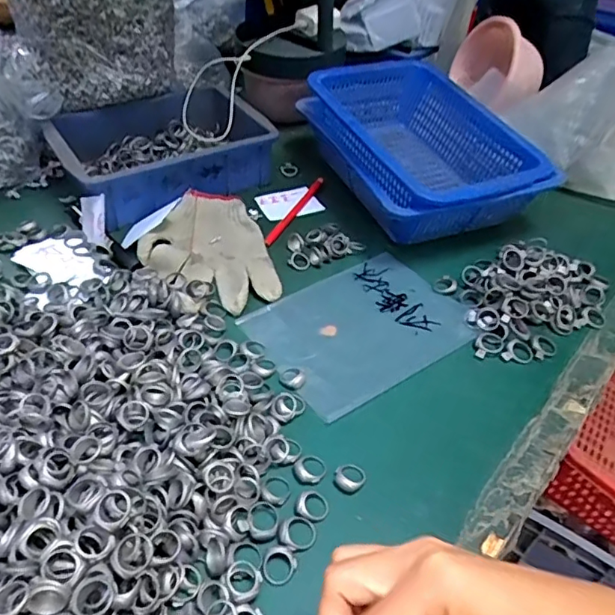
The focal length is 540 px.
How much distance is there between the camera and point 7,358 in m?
0.446

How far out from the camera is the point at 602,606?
0.237 metres

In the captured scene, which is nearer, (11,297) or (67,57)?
(11,297)

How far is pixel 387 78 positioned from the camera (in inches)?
30.26

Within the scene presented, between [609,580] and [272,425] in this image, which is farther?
[609,580]

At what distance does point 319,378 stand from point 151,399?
142 mm

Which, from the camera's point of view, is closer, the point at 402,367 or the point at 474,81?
the point at 402,367

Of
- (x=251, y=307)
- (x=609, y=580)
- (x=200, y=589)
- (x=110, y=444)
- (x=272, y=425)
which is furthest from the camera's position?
(x=609, y=580)

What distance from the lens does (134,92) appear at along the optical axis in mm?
710

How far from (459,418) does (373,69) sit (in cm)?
53.4

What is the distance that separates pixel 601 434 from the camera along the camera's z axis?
1029 millimetres

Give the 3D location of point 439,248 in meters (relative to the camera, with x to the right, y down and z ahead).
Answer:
(0.150, -0.067, 0.620)

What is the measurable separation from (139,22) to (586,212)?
2.003 ft

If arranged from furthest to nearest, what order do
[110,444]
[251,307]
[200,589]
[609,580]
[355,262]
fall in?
[609,580]
[355,262]
[251,307]
[110,444]
[200,589]

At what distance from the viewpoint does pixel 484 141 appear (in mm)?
696

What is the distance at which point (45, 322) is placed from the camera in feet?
1.592

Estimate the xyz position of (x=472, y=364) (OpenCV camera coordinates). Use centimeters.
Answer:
(15.1, 5.2, 49.8)

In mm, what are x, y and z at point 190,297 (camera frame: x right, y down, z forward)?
(-114, -10, 531)

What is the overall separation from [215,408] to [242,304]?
0.422 ft

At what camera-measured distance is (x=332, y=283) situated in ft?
1.885

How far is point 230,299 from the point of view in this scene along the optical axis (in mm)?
535

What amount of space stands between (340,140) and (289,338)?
28.8cm

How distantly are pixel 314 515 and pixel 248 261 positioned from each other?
282 mm
